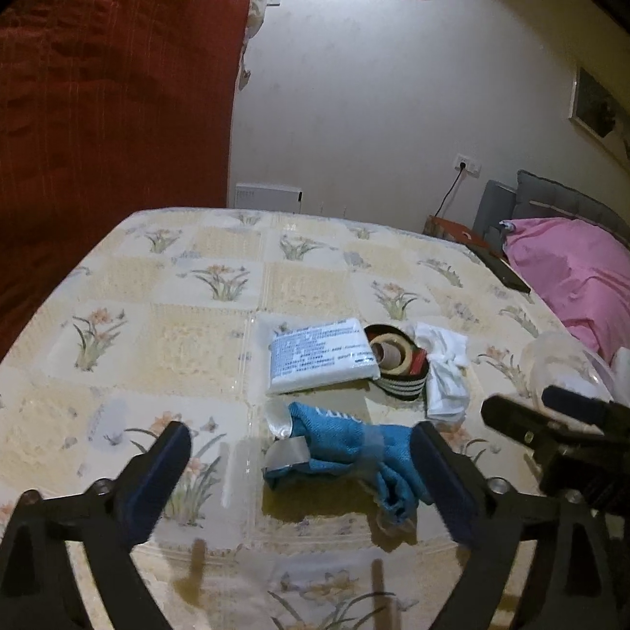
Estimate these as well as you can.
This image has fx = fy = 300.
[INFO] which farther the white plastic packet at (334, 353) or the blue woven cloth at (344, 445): white plastic packet
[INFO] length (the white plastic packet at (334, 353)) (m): 0.074
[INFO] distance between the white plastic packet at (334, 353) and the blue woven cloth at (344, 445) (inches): 3.0
